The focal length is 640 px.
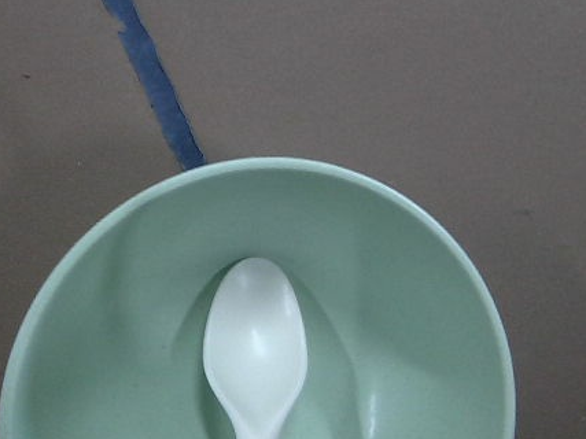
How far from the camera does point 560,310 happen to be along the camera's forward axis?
0.250 metres

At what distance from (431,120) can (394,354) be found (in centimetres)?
8.6

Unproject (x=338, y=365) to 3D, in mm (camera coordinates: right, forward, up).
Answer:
(15, 218, -49)

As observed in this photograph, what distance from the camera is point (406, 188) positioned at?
23.6 centimetres

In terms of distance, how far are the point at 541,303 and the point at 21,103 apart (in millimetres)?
200

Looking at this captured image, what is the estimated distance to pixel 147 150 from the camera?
21.2 centimetres

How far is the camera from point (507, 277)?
24.5cm

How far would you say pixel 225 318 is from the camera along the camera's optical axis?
7.95 inches

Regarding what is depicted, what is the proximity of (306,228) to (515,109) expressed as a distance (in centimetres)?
10.2

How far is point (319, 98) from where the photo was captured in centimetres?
22.7

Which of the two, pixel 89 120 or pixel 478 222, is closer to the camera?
pixel 89 120

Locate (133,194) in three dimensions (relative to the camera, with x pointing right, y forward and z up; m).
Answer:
(-0.053, 0.211, 0.009)

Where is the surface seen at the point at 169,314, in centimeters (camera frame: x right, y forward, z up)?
(-3.9, 20.1, -3.0)

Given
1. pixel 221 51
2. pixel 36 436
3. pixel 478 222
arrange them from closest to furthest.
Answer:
pixel 36 436 < pixel 221 51 < pixel 478 222

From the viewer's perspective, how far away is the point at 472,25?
242 mm

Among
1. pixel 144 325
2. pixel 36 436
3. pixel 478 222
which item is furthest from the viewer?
pixel 478 222

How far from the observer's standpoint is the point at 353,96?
23.0 centimetres

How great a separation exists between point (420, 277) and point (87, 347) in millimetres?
102

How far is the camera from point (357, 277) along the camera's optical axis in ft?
0.682

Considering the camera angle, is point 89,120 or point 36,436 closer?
point 36,436

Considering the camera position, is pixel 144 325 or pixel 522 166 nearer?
pixel 144 325

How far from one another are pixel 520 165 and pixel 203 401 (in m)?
0.145

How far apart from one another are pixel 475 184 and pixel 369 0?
78mm
